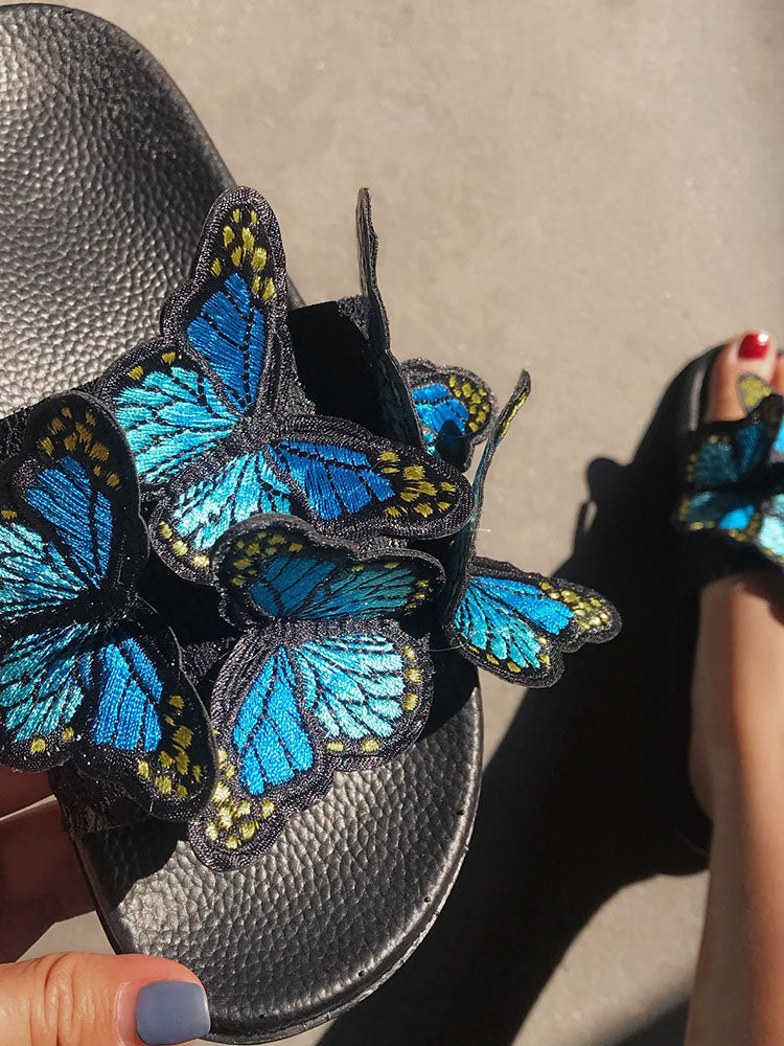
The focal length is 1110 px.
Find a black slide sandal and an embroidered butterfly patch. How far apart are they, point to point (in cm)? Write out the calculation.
Black slide sandal: pixel (686, 614), depth ≈ 47.9 cm
Embroidered butterfly patch: pixel (251, 421), depth ≈ 25.6 cm
Difference across the image ≈ 17.2 cm
Depth difference = 47.9 − 25.6 = 22.3 cm
Total distance = √(difference across the image² + depth difference²) = √(17.2² + 22.3²) = 28.2 cm
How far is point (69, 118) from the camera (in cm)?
33.9
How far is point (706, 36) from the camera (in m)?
0.538
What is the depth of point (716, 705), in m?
0.443
